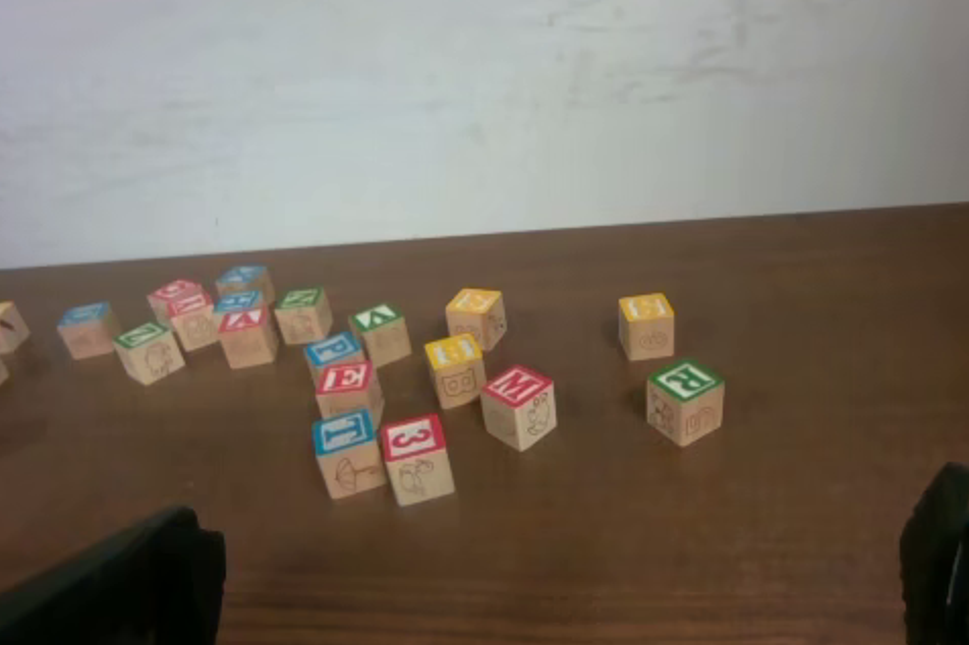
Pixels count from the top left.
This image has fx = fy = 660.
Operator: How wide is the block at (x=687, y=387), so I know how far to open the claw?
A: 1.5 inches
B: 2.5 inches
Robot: A
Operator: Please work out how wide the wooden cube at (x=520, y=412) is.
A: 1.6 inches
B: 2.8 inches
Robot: A
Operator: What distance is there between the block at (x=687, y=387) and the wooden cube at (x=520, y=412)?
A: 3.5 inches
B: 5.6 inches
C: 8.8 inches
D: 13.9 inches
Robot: A
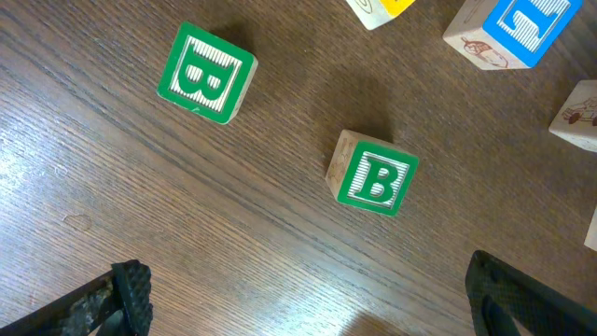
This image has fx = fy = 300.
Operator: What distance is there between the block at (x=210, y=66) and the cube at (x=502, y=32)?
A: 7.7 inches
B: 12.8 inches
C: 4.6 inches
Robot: C
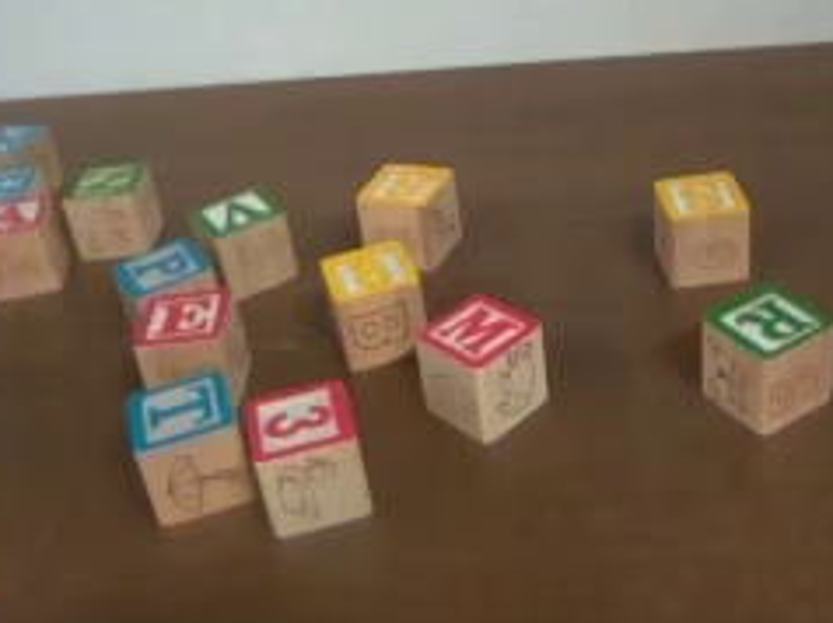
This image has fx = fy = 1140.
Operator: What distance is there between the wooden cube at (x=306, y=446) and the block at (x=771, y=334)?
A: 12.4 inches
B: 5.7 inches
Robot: B
